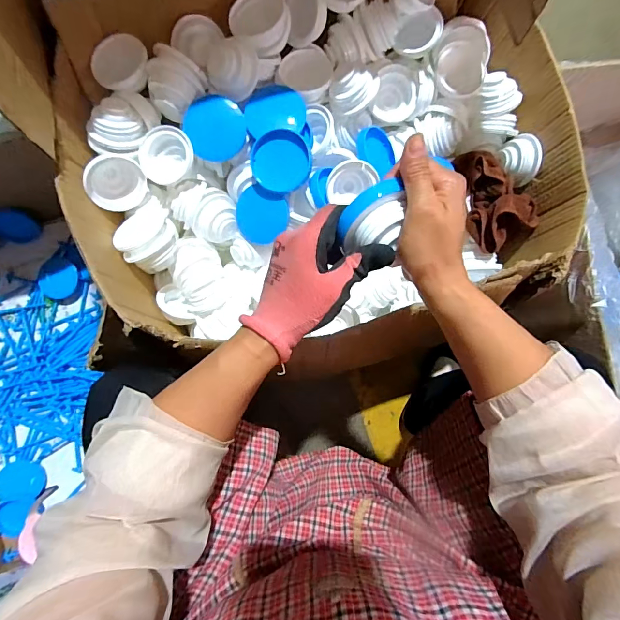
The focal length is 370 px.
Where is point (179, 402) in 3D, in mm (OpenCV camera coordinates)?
(-107, 76, 308)

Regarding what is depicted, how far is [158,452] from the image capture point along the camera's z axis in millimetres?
291

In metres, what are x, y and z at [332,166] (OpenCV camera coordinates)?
(0.030, -0.198, 0.516)

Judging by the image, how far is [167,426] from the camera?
29.8cm

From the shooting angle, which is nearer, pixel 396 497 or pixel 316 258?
pixel 316 258

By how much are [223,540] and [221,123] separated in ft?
1.64

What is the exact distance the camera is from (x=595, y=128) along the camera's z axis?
0.69 m

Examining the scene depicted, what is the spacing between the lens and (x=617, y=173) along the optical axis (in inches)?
27.01

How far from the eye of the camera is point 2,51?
1.223ft

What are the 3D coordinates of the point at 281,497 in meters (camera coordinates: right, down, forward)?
(-0.035, 0.227, 0.455)

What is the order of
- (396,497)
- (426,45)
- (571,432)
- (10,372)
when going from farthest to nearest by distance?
(10,372), (426,45), (396,497), (571,432)

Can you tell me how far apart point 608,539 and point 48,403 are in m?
0.84

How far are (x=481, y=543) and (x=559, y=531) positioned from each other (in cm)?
12.4

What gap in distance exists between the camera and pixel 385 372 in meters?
0.80

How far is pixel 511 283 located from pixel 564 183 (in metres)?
0.17

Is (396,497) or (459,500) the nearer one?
(459,500)

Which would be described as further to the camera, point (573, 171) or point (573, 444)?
point (573, 171)

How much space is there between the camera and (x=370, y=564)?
0.30 m

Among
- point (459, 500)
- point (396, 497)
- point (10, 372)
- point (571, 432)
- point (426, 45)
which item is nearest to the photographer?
point (571, 432)

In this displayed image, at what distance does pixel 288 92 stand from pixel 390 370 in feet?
1.81

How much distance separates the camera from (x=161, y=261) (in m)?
0.51

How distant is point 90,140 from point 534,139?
0.61 m

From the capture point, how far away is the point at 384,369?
0.80m
